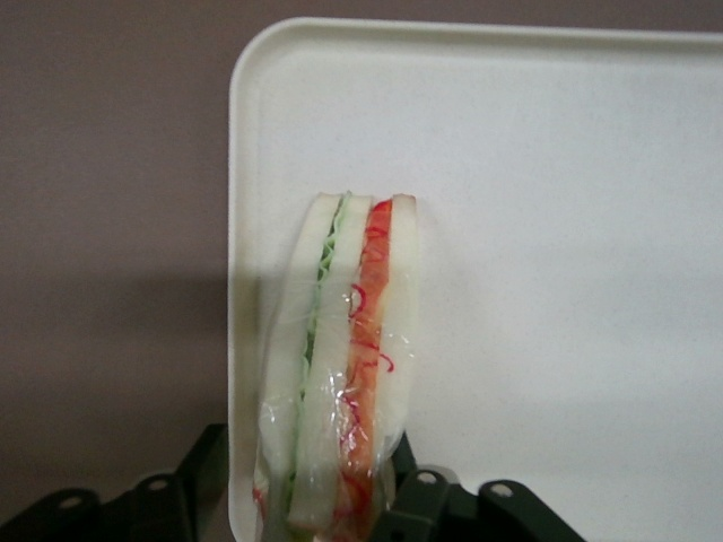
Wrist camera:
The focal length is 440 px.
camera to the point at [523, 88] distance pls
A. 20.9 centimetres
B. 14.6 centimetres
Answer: A. 20.9 centimetres
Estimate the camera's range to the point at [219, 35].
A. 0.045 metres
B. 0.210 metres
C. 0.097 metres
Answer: B. 0.210 metres
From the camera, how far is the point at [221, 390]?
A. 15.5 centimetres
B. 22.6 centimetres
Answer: B. 22.6 centimetres
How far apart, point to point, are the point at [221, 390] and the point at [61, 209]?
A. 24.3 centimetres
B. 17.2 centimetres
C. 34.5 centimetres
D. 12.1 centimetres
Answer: D. 12.1 centimetres
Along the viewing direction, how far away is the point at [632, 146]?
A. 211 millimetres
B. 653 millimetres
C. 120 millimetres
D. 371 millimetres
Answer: A. 211 millimetres
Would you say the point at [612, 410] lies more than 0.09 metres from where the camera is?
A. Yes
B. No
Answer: A. Yes
